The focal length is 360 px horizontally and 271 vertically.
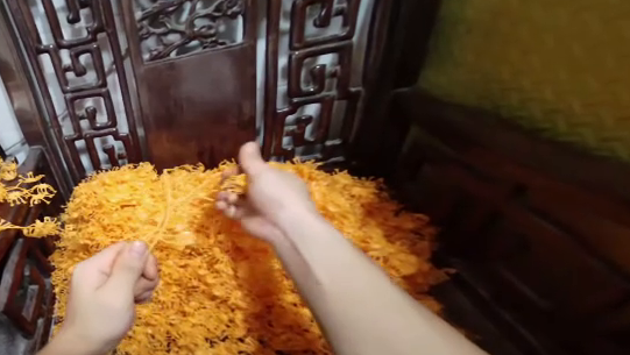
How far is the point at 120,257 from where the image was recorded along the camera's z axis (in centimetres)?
25.0

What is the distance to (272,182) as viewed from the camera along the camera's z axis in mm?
392

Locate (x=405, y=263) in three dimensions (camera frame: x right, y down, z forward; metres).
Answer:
(0.100, 0.140, 0.580)

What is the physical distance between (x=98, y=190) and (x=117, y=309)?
13.43 inches

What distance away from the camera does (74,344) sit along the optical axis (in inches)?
8.34

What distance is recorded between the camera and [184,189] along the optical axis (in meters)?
0.538

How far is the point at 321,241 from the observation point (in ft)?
1.202

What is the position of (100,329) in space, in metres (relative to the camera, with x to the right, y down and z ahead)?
(-0.124, 0.139, 0.218)

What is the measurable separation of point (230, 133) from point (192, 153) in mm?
71

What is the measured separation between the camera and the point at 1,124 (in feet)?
1.848

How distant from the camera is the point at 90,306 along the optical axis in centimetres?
21.8

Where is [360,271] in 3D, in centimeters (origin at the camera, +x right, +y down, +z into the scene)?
(3.6, 9.7, 35.3)

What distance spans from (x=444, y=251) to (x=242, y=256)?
11.35 inches

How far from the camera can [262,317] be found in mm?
513

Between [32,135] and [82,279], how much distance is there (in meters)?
0.453

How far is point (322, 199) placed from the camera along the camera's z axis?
0.590 m
